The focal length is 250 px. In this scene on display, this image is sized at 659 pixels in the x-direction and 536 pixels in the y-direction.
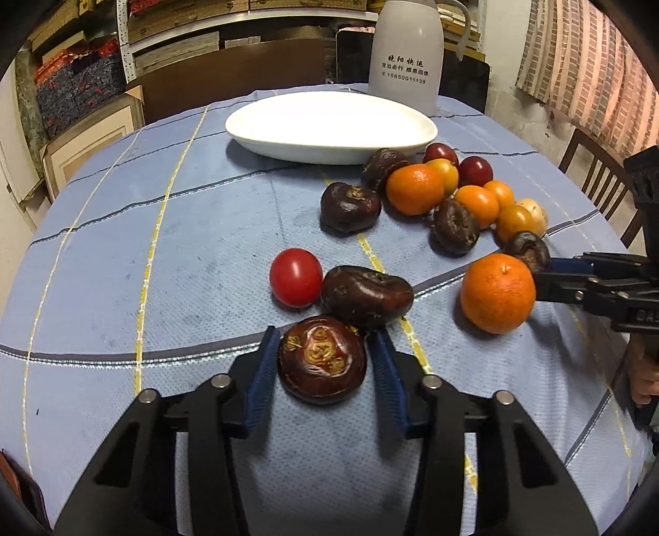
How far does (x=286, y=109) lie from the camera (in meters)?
0.328

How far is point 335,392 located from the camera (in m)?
0.096

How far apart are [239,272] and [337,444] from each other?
11.5 centimetres

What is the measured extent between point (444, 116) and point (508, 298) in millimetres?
473

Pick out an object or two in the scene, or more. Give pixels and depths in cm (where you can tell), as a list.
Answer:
- round table (124, 231): 18.2 cm
- tall white thermos jug (406, 54)
- red tomato (295, 277): 12.5 cm
- dark brown water chestnut (322, 360)
- wooden chair (597, 173)

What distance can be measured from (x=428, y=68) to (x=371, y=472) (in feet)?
1.710

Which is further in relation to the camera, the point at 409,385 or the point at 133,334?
the point at 133,334

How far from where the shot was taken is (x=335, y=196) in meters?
0.167

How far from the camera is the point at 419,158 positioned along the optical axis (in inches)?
10.28

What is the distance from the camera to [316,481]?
8.3 centimetres

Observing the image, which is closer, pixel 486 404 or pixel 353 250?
pixel 486 404

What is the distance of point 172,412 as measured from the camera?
6.2 cm

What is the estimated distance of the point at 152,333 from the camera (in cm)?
12.6

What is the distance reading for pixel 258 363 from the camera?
9.1cm

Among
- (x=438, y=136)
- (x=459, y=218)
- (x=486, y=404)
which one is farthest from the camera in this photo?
(x=438, y=136)

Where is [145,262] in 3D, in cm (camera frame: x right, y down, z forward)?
(-14.0, -0.7, 16.0)

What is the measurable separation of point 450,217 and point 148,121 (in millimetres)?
1209

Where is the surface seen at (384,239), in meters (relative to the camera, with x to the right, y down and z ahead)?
(0.041, -0.023, 0.175)
